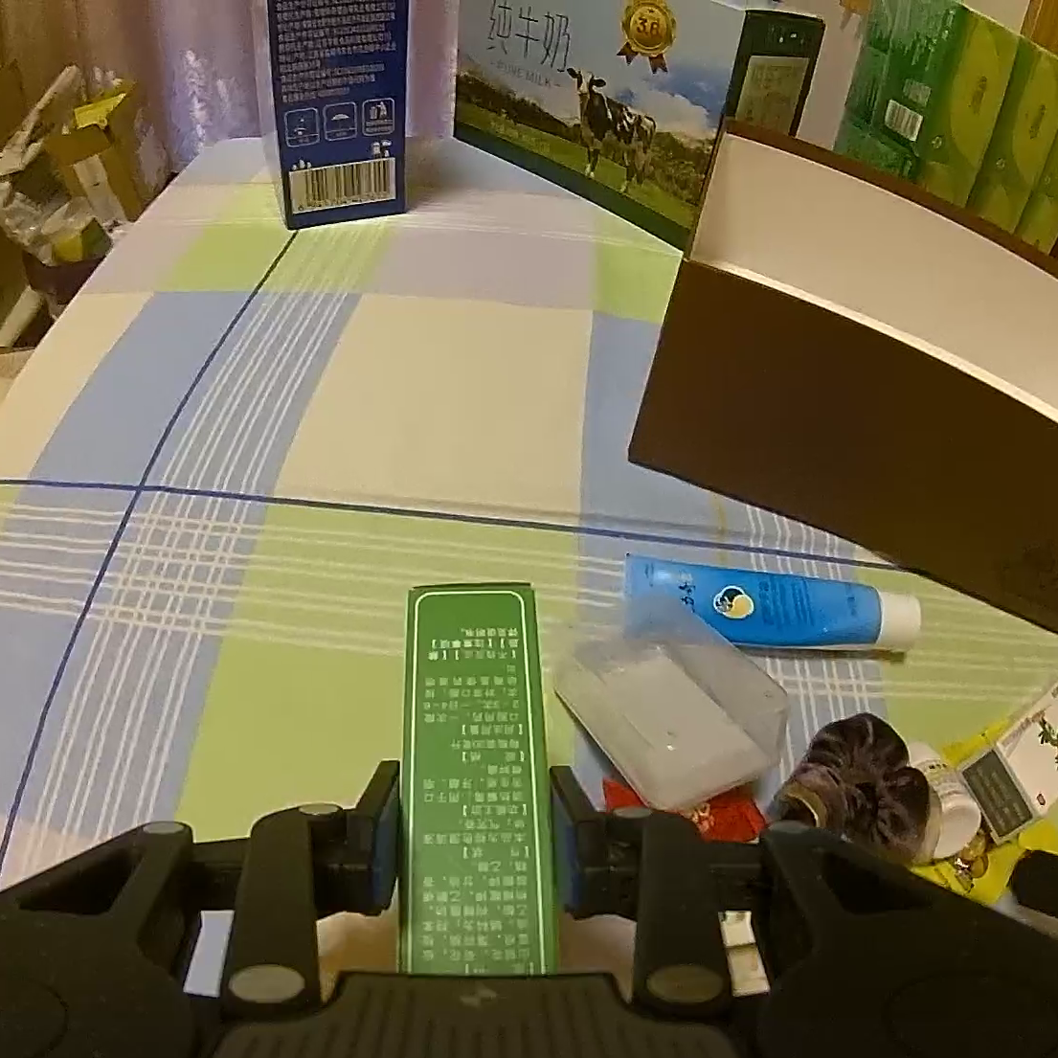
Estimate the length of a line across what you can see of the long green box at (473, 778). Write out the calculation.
Actual size ≈ 2.7 cm
Edge pixels: (402, 778), (547, 778)
Apparent size = 547 − 402 = 145 px
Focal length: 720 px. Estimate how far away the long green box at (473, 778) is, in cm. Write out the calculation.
Distance from the camera = focal length × actual size ÷ apparent size = 720 × 2.7 ÷ 145 = 13.4 cm
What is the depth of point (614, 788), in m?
0.241
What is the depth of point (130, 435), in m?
0.350
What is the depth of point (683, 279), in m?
0.258
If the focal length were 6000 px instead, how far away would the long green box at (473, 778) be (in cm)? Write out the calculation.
Distance from the camera = focal length × actual size ÷ apparent size = 6000 × 2.7 ÷ 145 = 111.7 cm
